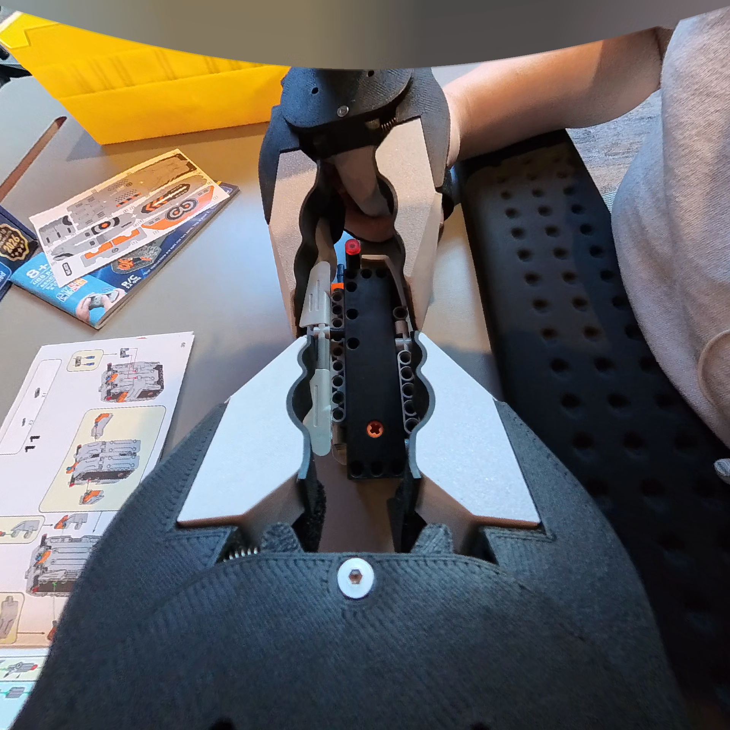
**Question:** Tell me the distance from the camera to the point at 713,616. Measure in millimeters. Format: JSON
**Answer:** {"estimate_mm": 121}

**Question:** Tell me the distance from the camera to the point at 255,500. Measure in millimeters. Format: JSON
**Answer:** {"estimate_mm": 66}

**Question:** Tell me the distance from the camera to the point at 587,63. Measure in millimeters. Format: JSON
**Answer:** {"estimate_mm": 228}

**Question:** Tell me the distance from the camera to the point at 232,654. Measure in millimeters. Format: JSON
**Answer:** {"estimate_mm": 42}

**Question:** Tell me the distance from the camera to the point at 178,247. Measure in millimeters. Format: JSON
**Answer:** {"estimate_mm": 280}

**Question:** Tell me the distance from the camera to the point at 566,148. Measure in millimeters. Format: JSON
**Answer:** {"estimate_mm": 257}

